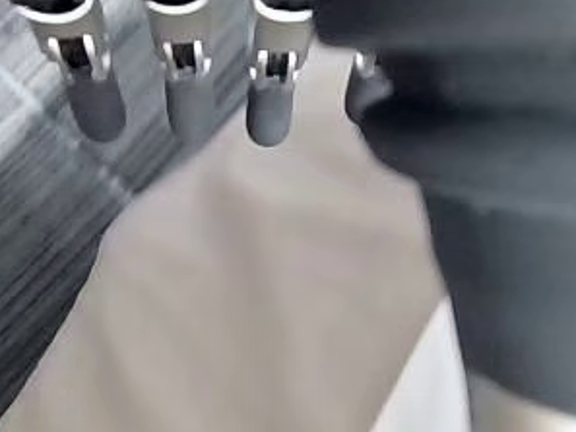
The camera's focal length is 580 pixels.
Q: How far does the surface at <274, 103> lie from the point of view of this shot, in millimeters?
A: 160 mm
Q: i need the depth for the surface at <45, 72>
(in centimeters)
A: 53.5 cm
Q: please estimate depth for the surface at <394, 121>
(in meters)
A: 0.065 m
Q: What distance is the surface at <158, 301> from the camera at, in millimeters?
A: 284 mm
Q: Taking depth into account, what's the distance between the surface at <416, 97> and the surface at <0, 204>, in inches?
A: 21.5 in
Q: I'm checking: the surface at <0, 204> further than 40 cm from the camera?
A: yes
